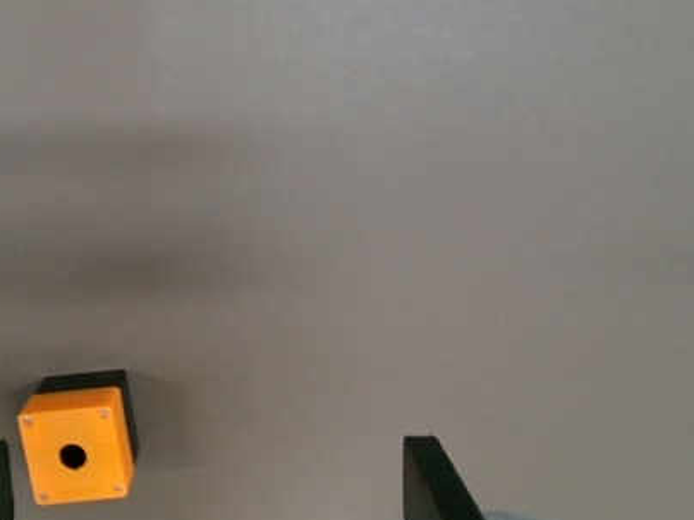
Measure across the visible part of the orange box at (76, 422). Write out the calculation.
Physical span ≈ 9.8 cm
Edge pixels: (71, 374), (84, 499)
Span in the image = √((84 − 71)² + (499 − 374)²) = 126 px
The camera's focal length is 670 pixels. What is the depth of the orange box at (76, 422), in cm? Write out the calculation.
Distance = focal length × physical span ÷ span in the image = 670 × 9.8 ÷ 126 = 52.1 cm
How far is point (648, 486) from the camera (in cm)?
57.5
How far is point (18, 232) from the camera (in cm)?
52.9
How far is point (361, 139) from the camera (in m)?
0.511
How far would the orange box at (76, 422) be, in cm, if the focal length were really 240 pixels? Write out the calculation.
Distance = focal length × physical span ÷ span in the image = 240 × 9.8 ÷ 126 = 18.7 cm
